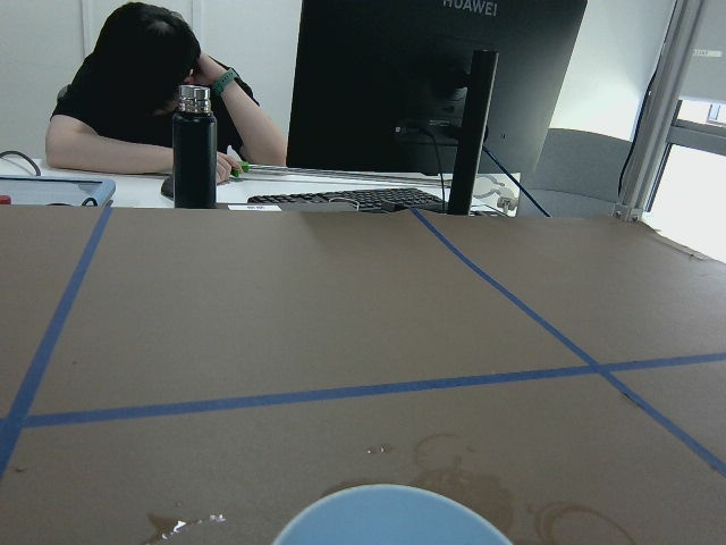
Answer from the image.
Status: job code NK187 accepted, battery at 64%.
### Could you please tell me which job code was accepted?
The accepted job code is NK187.

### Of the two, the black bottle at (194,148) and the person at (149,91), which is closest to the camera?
The black bottle

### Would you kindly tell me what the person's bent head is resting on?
The person's head is resting on their raised hand.

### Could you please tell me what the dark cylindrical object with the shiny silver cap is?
A bottle.

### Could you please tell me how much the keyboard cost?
Sorry, the photo can't show that.

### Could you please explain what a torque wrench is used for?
A torque wrench is used to tighten bolts or nuts to a specific torque.

